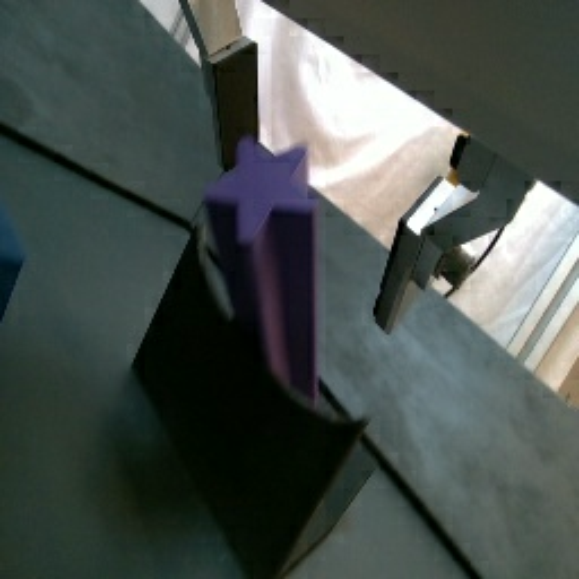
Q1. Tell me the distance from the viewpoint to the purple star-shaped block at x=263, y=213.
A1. The depth of the purple star-shaped block at x=263, y=213 is 12.5 centimetres.

